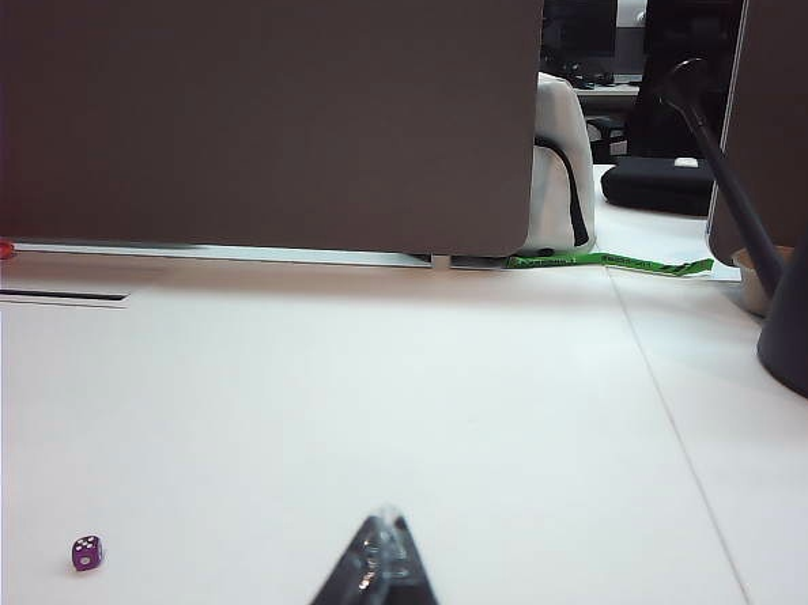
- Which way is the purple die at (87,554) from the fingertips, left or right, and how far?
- 17.5 cm to the left
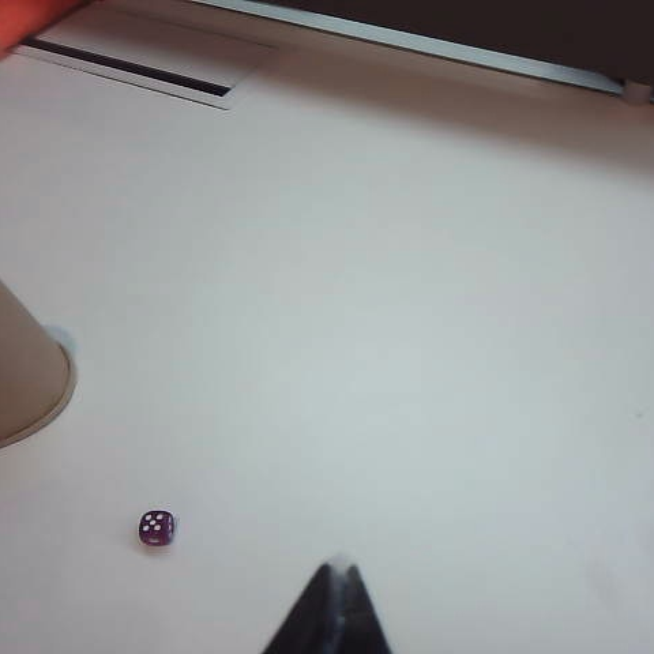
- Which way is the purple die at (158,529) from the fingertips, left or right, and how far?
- 9.9 cm to the left
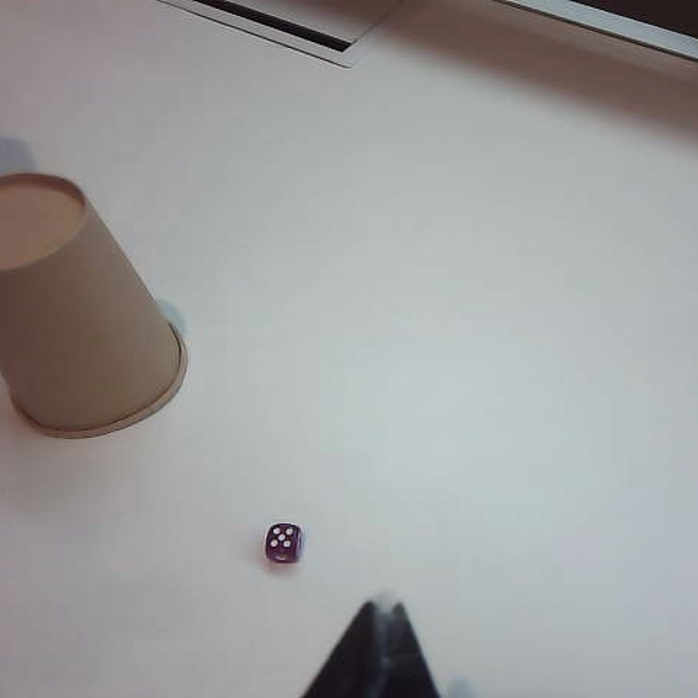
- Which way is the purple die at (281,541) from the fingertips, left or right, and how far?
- 5.7 cm to the left
